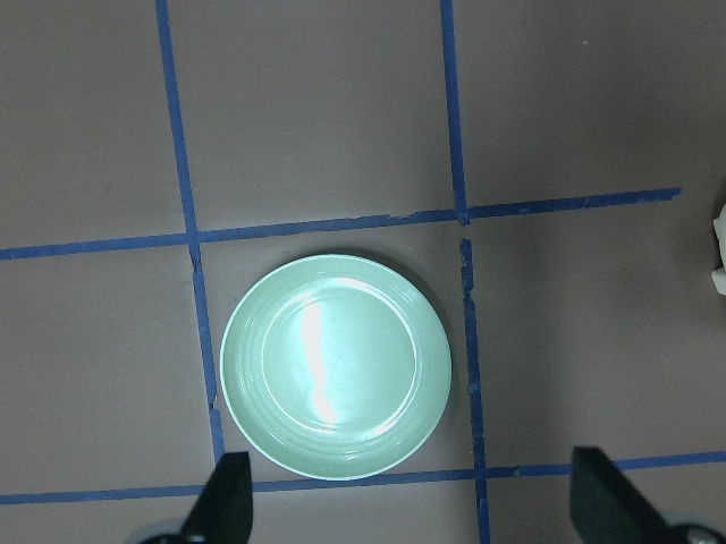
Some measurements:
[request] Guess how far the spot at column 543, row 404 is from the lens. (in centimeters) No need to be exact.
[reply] It's 48 cm away.
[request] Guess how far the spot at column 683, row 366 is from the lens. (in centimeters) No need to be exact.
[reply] It's 47 cm away.
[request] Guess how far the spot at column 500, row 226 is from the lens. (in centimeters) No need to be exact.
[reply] It's 46 cm away.
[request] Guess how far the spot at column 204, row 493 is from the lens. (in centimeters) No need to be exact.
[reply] It's 13 cm away.
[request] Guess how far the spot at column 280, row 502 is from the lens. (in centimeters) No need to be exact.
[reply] It's 50 cm away.
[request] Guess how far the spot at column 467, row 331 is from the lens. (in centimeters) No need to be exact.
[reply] It's 47 cm away.
